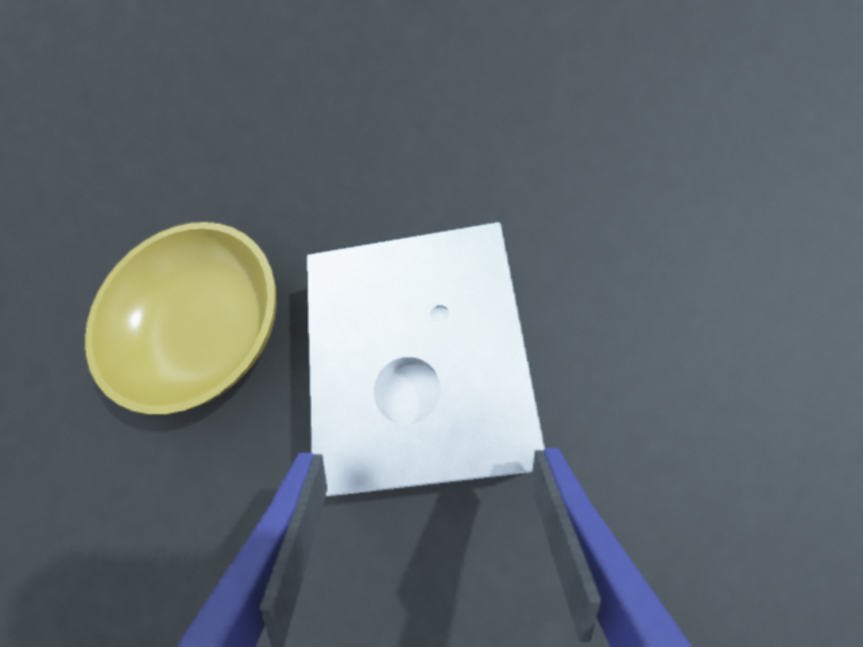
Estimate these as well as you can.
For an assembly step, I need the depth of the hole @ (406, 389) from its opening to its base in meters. 0.013
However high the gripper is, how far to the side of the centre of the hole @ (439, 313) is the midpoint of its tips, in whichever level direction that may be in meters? 0.052
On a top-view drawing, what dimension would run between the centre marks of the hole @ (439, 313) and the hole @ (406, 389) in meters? 0.029
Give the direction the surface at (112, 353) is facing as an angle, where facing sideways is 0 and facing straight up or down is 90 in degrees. 31
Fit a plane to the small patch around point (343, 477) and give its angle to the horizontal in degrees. 0
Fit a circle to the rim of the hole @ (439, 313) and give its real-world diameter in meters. 0.007
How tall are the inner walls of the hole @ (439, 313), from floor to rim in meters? 0.003
